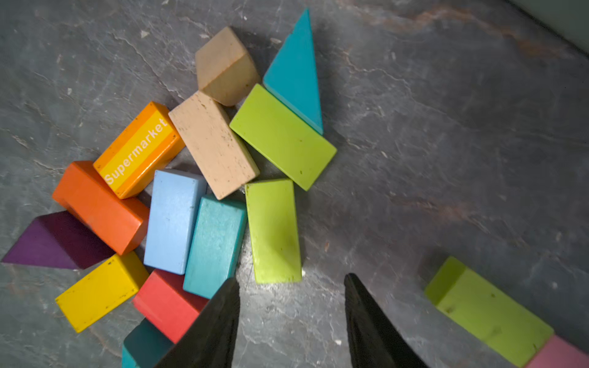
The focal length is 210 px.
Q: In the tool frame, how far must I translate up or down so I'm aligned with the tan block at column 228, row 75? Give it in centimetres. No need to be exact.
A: 8 cm up
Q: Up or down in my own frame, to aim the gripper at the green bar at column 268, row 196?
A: Up
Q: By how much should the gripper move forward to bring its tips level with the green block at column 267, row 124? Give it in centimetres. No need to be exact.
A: Around 6 cm
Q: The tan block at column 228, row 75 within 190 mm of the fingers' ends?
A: Yes
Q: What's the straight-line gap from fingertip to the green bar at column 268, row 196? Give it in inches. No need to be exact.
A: Around 2 in
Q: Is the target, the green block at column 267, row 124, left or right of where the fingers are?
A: Left
